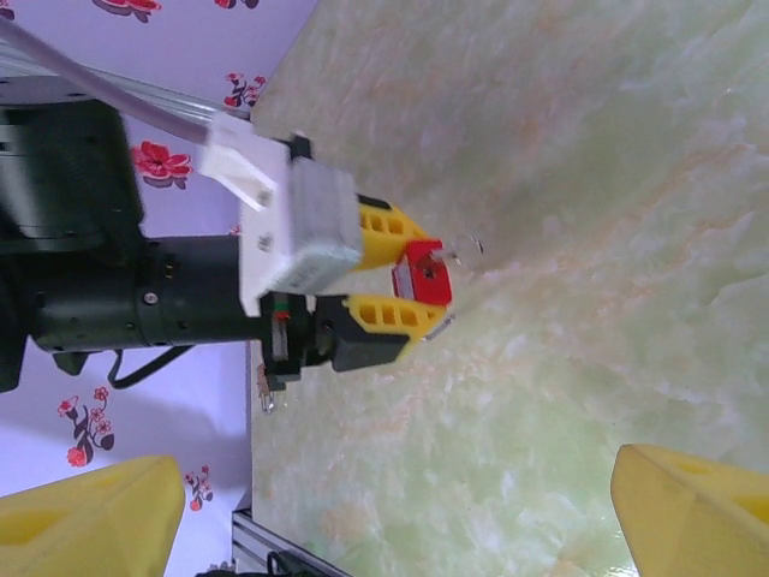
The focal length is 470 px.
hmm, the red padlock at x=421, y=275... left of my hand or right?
Right
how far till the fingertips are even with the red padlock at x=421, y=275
Roughly 16.6 cm
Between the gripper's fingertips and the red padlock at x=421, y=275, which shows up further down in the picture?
The gripper's fingertips
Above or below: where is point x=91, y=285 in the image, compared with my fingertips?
Above
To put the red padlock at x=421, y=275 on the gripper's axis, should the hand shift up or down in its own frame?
Down
